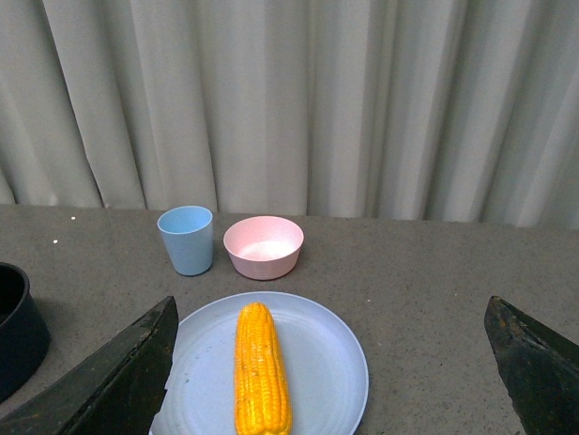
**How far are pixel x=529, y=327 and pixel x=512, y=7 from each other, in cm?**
approximately 60.2 centimetres

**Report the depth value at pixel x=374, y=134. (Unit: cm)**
approximately 65.7 centimetres

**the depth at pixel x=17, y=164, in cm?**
approximately 70.7 centimetres

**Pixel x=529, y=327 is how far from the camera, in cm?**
approximately 8.3 centimetres

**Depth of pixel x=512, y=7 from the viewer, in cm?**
approximately 52.1 centimetres

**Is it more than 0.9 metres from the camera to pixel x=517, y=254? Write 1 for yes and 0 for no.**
0

